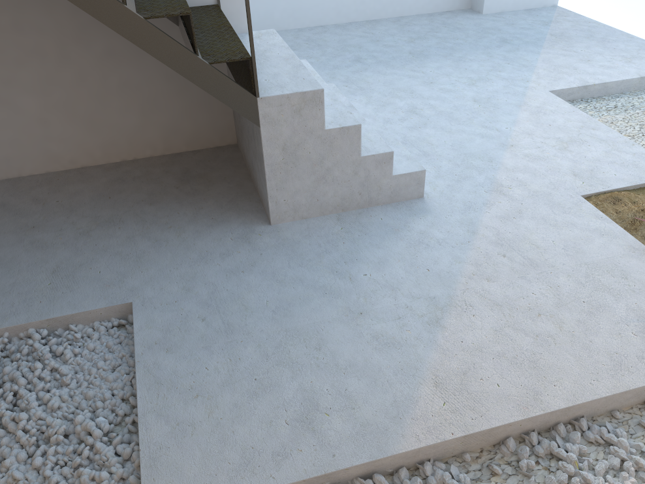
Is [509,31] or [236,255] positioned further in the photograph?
[509,31]

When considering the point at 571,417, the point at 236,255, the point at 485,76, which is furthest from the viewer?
the point at 485,76

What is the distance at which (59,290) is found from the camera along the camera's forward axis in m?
2.86

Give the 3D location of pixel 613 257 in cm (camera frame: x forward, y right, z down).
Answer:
(293, 148, 8)

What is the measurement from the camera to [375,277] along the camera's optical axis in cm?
286

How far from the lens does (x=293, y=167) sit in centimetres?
314

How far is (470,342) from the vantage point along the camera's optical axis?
96.8 inches

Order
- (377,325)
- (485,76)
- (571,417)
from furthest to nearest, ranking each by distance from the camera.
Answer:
(485,76), (377,325), (571,417)

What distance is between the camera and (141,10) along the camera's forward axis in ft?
8.79

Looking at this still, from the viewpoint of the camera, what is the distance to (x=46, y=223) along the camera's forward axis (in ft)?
11.2

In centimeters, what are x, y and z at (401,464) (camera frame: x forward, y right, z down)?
(205, 29, 82)

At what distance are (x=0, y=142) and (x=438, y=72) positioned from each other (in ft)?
11.7

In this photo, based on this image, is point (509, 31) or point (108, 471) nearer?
point (108, 471)

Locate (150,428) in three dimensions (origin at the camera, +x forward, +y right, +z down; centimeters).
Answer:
(214, -65, 71)

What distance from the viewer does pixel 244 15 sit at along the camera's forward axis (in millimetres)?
3775

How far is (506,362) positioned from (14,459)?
1.97m

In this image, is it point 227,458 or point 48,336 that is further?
point 48,336

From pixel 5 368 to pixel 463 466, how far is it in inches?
77.6

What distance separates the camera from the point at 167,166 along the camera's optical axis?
3947mm

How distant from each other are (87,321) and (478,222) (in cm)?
212

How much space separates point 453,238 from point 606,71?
120 inches

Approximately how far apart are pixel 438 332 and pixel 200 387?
41.2 inches

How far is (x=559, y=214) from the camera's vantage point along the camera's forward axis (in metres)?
3.28
